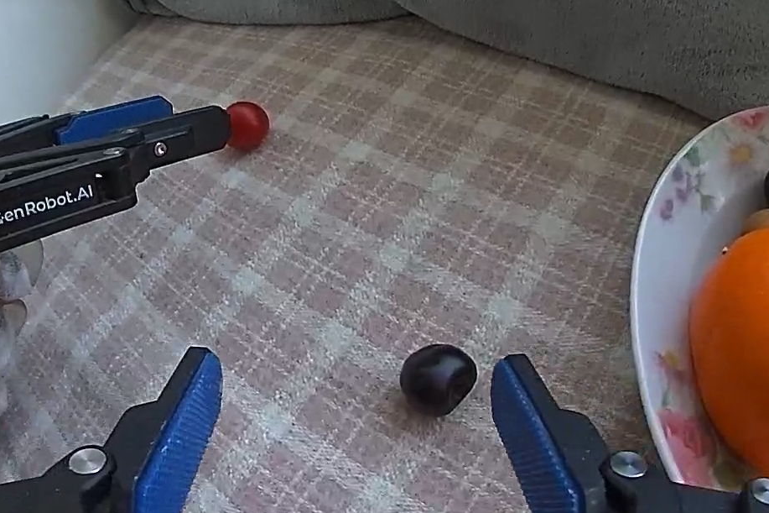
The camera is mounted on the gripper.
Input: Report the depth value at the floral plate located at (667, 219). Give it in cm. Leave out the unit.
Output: 14.8
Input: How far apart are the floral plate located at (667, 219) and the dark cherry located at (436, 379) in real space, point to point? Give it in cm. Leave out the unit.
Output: 9.2
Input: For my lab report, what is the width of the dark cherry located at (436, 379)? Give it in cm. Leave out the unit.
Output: 2.4
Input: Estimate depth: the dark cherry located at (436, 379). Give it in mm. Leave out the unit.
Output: 155
